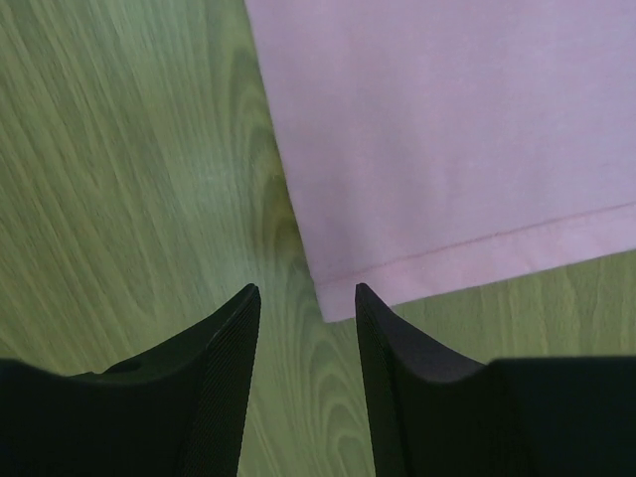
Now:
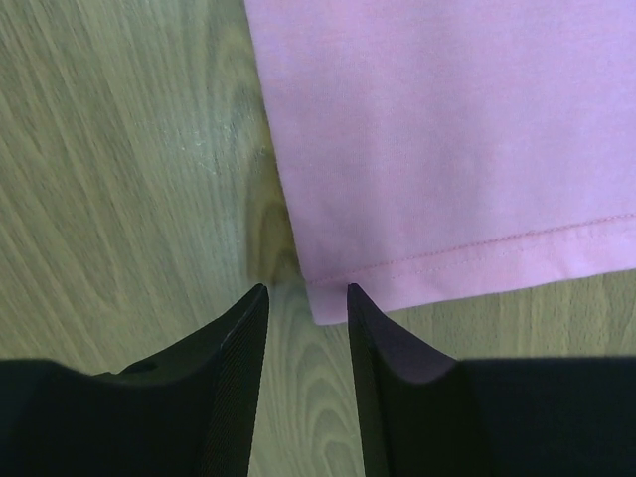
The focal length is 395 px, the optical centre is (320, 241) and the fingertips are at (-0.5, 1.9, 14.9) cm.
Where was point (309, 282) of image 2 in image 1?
[318, 284]
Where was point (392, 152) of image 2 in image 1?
[377, 173]
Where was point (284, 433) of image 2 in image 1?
[301, 431]
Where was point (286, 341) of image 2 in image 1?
[299, 340]
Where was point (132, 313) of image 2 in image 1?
[167, 321]
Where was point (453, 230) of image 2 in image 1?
[433, 234]
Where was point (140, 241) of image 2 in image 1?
[175, 257]
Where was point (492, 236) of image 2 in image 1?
[467, 237]
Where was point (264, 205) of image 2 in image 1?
[278, 221]
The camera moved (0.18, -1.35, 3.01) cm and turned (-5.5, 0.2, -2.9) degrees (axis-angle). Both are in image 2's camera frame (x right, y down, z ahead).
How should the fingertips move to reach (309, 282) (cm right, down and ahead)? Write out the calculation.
In image 1: (318, 284)
Lens distortion: small
Corrected for the turn = (318, 284) rotated by (5.5, -0.2, 2.9) degrees = (315, 246)
Shift in y = 246 − 282 = -36 px
Pixels from centre = 246 − 241 = 5 px
Depth = (focal length × move down − pixels from centre × move ahead) / shift = (395 × (-1.35) − 5 × 3.01) / (-36) = (-533.25 − 15.05) / (-36) = -548.3 / (-36) = 15.2 cm
Right of the camera = (x − centre x) × depth / focal length = (309 − 320) × 15.2 / 395 = -0.4 cm
Down from the camera = (y − centre y) × depth / focal length = (282 − 241) × 15.2 / 395 = 1.6 cm
From the fingertips = (right, down, depth) − fingertips = (-0.4, 1.6, 15.2) − (-0.5, 1.9, 14.9) = (0.1, -0.3, 0.3) cm
Is that point where the fingertips would close? yes
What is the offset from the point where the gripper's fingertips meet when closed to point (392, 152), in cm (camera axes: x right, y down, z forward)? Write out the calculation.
In image 1: (377, 173)
Lens distortion: small
Corrected for the turn = (377, 173) rotated by (5.5, -0.2, 2.9) degrees = (381, 136)
Shift in y = 136 − 152 = -16 px
Pixels from centre = 136 − 241 = -105 px
Depth = (focal length × move down − pixels from centre × move ahead) / shift = (395 × (-1.35) − (-105) × 3.01) / (-16) = (-533.25 − (-316.05)) / (-16) = -217.2 / (-16) = 13.6 cm
Right of the camera = (x − centre x) × depth / focal length = (392 − 320) × 13.6 / 395 = 2.5 cm
Down from the camera = (y − centre y) × depth / focal length = (152 − 241) × 13.6 / 395 = -3.1 cm
From the fingertips = (right, down, depth) − fingertips = (2.5, -3.1, 13.6) − (-0.5, 1.9, 14.9) = (3.0, -5.0, -1.3) cm
Is that point where the fingertips would close? no
